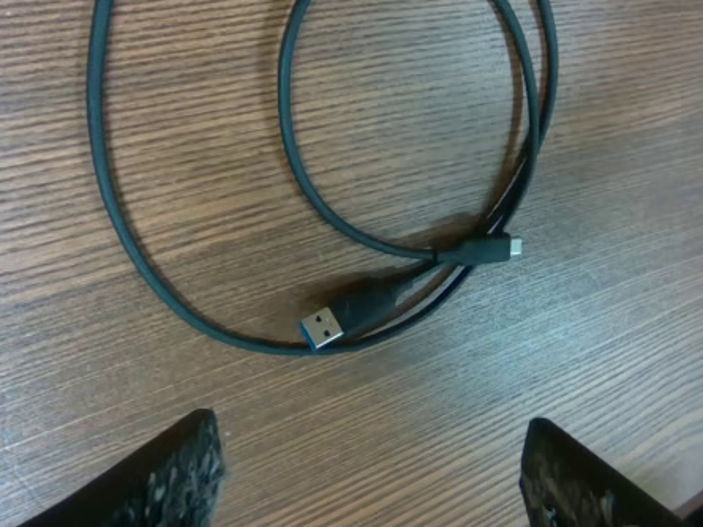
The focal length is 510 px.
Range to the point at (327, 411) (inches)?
Roughly 9in from the viewpoint.
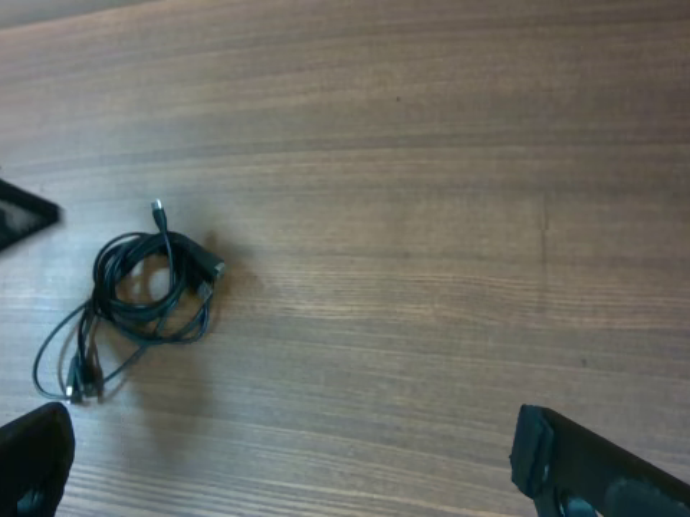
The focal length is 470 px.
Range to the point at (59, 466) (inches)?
Roughly 3in from the viewpoint.
